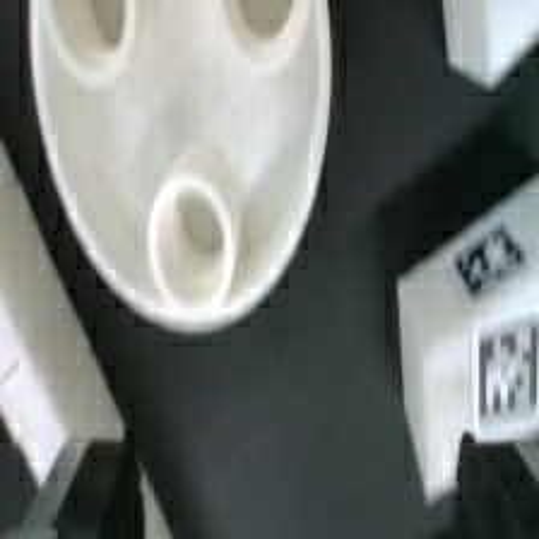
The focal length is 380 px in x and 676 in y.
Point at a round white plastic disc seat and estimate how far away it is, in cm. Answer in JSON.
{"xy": [128, 97], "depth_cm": 15.1}
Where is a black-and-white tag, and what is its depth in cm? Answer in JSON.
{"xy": [494, 256], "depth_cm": 14.8}
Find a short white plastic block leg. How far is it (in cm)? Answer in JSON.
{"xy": [468, 314], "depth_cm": 14.1}
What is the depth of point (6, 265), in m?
0.153
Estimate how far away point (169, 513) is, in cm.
20.3
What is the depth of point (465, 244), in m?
0.159
